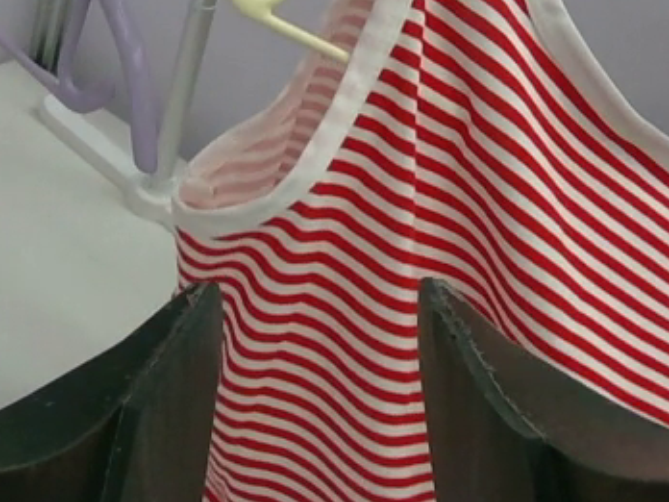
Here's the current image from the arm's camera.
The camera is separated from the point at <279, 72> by 33 inches.
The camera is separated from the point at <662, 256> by 13 inches.
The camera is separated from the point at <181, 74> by 28 inches.
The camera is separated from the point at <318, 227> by 11 inches.
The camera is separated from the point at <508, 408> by 3 inches.
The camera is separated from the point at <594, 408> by 3 inches.
